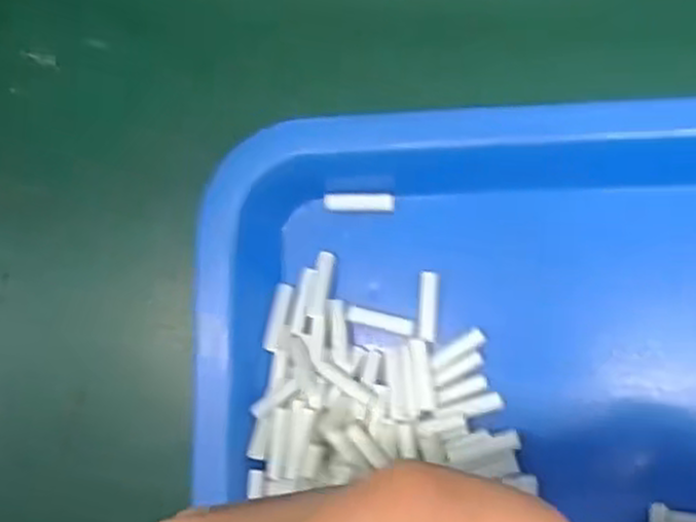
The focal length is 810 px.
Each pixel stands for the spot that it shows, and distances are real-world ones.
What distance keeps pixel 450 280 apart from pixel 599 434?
0.068 metres

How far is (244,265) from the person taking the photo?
0.852ft

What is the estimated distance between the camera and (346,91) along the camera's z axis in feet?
0.986

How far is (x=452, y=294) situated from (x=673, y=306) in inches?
2.78

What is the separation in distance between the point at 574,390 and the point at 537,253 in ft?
0.151

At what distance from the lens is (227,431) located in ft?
0.829

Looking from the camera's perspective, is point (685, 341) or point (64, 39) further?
point (64, 39)

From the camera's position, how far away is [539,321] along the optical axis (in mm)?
261

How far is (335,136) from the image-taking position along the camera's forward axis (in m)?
0.263

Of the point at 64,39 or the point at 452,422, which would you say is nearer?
the point at 452,422

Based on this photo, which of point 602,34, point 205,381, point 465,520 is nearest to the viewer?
point 465,520

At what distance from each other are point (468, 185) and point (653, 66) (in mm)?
82

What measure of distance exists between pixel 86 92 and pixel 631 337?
212 mm

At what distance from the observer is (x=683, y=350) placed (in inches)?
10.00

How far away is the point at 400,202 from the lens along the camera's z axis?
270 mm

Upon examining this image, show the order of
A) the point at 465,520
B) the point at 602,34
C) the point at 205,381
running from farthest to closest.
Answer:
the point at 602,34 > the point at 205,381 > the point at 465,520

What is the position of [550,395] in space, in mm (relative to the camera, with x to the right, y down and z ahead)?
(65, 43, 258)

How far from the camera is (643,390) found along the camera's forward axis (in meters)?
0.254

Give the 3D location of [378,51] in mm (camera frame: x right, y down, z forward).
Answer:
(11, -76, 295)

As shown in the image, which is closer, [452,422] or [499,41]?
[452,422]

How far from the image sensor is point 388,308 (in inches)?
10.51

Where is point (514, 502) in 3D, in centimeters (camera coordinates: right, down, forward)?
(2.6, 3.8, 12.5)

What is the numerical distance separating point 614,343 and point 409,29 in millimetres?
131
